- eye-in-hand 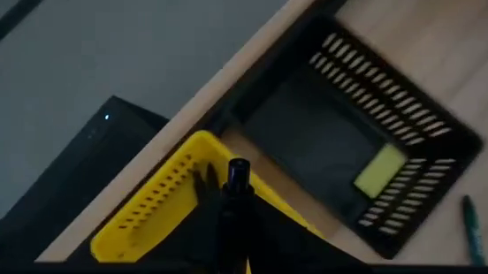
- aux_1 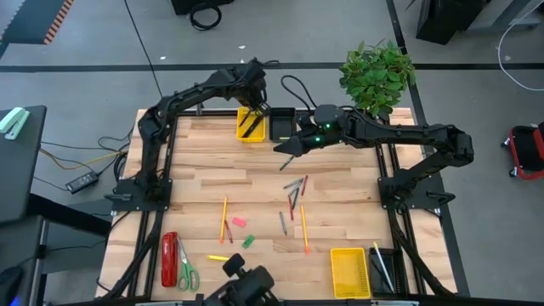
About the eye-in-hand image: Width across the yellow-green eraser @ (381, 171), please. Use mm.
about 22 mm
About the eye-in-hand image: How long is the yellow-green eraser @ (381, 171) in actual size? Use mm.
about 47 mm
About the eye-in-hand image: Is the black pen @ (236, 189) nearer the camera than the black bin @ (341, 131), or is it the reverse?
the black pen
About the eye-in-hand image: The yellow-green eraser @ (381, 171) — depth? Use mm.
about 239 mm
